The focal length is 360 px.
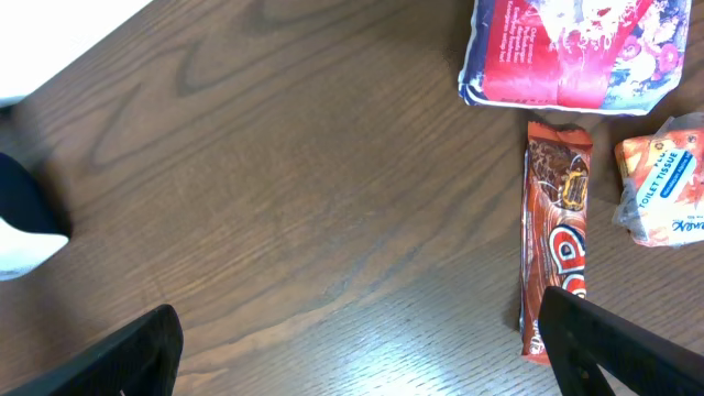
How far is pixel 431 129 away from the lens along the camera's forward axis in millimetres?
295

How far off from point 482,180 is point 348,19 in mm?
179

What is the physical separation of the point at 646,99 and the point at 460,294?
7.21 inches

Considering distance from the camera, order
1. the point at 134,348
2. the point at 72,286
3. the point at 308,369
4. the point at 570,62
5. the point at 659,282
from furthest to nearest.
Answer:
the point at 72,286, the point at 308,369, the point at 659,282, the point at 570,62, the point at 134,348

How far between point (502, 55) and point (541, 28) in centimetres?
2.7

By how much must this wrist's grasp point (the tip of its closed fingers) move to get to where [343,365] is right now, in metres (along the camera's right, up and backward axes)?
(-0.004, -0.113, -0.215)

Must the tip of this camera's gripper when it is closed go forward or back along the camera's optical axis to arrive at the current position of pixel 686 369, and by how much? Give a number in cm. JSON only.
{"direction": "back", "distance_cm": 3.9}

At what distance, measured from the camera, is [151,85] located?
34.9 cm

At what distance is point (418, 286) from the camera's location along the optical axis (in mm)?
297

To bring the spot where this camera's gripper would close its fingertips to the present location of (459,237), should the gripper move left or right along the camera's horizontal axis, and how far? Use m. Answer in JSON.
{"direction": "right", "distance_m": 0.090}

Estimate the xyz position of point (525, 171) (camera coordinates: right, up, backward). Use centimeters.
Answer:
(13.8, 2.0, -27.8)

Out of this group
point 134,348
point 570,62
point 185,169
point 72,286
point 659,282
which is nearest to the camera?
point 134,348

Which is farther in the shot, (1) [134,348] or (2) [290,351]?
(2) [290,351]

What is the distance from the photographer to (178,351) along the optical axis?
0.310ft

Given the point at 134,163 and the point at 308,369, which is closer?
the point at 308,369

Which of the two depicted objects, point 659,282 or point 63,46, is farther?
point 63,46

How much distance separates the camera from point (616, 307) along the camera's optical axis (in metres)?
0.27

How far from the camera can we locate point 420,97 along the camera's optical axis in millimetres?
296

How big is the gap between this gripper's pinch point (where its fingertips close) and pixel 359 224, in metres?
0.21

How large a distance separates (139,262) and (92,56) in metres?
0.22

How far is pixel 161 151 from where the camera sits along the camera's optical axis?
0.35 meters

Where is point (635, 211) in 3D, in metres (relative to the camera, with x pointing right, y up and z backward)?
(0.196, -0.010, -0.242)

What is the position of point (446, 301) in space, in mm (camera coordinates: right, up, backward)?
(80, -87, -292)

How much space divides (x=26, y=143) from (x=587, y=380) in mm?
509

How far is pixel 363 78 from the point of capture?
30.6 cm

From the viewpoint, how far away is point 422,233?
0.30m

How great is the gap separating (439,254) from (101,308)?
1.118 ft
